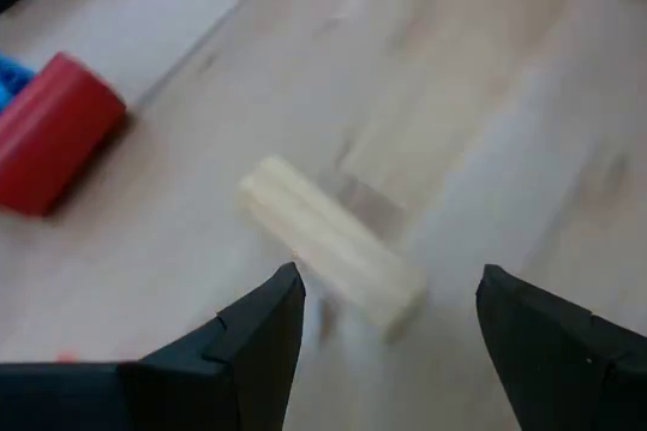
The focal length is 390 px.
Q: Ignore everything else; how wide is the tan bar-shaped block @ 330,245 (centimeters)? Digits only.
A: 2.5
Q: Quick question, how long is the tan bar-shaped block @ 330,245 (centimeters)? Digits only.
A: 8.0
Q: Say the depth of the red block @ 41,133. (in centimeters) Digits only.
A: 13.6
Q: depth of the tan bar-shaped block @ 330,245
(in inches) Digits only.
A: 5.5
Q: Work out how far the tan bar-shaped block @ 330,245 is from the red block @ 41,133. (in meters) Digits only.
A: 0.110
